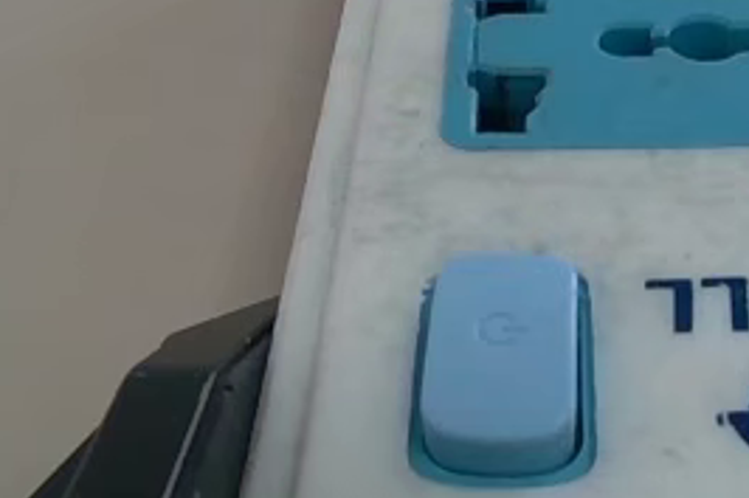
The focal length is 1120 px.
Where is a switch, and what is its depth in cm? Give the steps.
Position in the image: (499, 392)
Edges: (423, 365), (578, 365)
Apparent size = 578 - 423 = 155 px
Physical size ≈ 1.1 cm
Distance = focal length * physical size / apparent size = 1120 * 1.1 / 155 = 7.9 cm
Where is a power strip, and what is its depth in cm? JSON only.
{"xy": [657, 488], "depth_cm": 7.5}
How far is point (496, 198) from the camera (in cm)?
9.6
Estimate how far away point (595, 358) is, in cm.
8.3
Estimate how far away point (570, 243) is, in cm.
9.2
